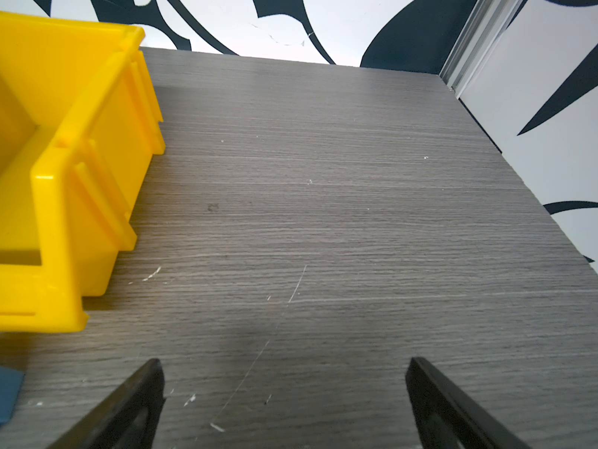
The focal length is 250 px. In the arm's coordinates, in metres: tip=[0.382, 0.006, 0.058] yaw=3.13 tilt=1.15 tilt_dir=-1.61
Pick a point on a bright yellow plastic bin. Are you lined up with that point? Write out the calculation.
Bright yellow plastic bin: pixel (70, 147)
Going straight down, the gripper lands at: (288, 391)
Error right in the picture ~ -0.098 m
Error up in the picture ~ 0.069 m
Picture right, in the arm's axes = (cos(yaw), sin(yaw)) = (cos(3.13), sin(3.13)) = (-1.000, 0.012)
Picture up, in the arm's axes = (-sin(yaw), cos(yaw)) = (-0.012, -1.000)
Move = error right * picture right + error up * picture up = -0.098 * (-1.000, 0.012) + 0.069 * (-0.012, -1.000) = (0.097, -0.070) m
Goal = tip + move = (0.382, 0.006) + (0.097, -0.070) = (0.479, -0.064) m
Length of the move = sqrt(0.097**2 + (-0.070)**2) = 0.120 m
Lined up (within 0.02 m)? 0.120 >= 0.02, so no
